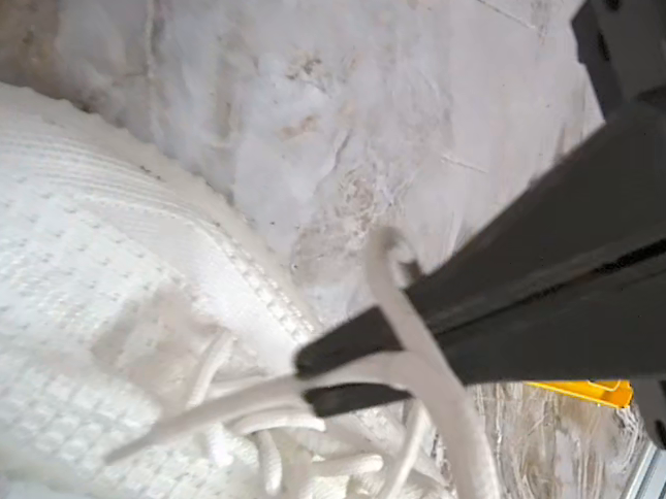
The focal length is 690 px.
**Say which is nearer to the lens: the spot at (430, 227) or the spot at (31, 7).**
the spot at (31, 7)

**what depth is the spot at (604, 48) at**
0.131 metres

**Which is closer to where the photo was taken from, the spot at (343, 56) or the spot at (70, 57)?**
the spot at (70, 57)

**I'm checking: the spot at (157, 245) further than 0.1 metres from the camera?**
yes

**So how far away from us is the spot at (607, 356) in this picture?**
0.116 metres

